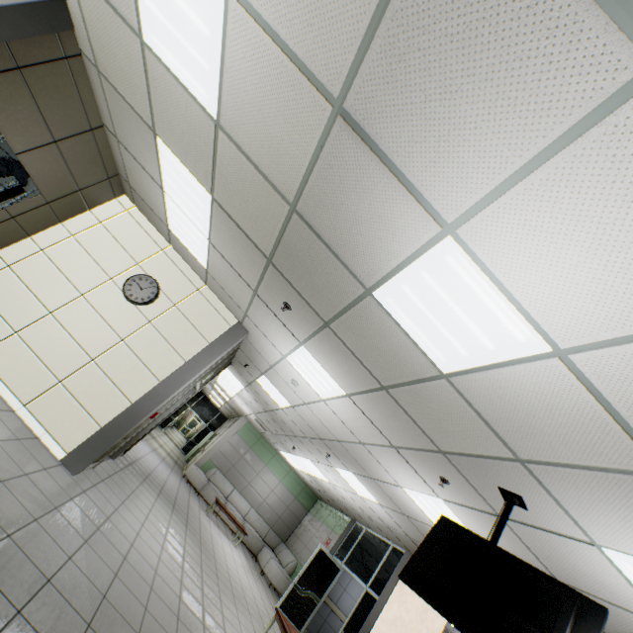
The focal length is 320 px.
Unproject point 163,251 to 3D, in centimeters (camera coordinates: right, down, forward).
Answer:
(-286, -121, 593)

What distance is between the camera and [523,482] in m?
2.96

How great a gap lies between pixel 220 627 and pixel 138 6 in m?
7.57

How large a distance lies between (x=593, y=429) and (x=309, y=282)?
2562 millimetres

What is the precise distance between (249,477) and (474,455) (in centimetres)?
1260

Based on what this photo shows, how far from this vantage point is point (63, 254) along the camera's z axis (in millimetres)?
5340

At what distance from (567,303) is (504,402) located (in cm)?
108

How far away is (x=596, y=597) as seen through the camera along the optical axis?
10.9ft

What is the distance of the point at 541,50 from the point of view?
120 centimetres

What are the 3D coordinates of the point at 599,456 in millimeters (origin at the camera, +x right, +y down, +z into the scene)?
(1948, 962, 2176)

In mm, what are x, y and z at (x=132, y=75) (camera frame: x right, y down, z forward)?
(-1909, -2492, 3275)

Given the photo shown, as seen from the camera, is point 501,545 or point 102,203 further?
point 102,203

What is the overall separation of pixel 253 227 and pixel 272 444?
1228 centimetres

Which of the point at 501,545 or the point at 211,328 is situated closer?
the point at 501,545

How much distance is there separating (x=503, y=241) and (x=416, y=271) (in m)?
0.63

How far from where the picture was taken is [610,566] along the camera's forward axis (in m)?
2.84

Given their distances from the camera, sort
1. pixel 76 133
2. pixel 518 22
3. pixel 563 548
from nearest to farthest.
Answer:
pixel 518 22 → pixel 563 548 → pixel 76 133

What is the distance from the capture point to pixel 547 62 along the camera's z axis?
3.97 feet

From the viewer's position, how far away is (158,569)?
14.9 feet

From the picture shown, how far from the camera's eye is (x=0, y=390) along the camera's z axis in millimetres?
4512

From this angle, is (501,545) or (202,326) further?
(202,326)

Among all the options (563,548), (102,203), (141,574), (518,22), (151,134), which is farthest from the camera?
(102,203)

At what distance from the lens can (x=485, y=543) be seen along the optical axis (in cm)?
330
